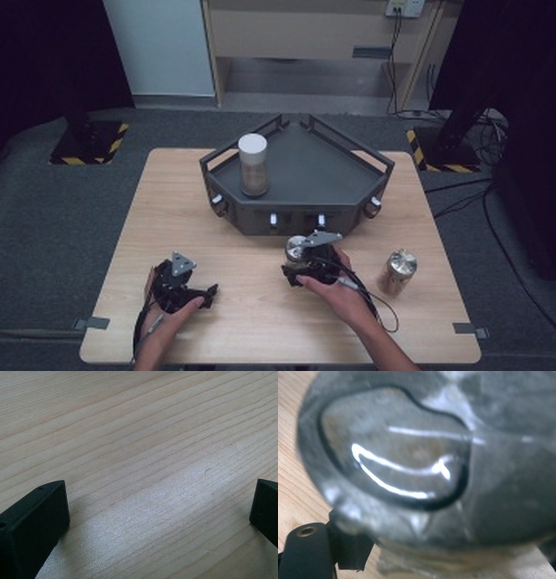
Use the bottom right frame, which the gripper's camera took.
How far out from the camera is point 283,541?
0.437 feet

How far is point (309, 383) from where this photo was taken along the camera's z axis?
0.21 m

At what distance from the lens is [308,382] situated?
0.22m

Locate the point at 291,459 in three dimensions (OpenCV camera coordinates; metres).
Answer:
(-0.104, -0.013, 0.167)

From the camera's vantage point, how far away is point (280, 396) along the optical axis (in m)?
0.21

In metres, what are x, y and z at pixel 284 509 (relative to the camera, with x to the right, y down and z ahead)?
(-0.095, 0.025, 0.145)

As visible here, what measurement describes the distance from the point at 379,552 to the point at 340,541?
0.03m

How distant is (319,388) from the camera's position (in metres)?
0.19

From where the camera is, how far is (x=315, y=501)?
143mm

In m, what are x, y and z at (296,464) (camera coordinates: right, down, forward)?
(-0.098, -0.009, 0.164)

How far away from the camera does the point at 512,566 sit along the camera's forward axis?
8.1 centimetres

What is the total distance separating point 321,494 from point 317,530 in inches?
3.12

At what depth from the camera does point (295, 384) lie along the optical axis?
218 mm

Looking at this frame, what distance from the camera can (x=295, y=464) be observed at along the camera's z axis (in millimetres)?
164

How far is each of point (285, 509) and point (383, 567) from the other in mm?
98
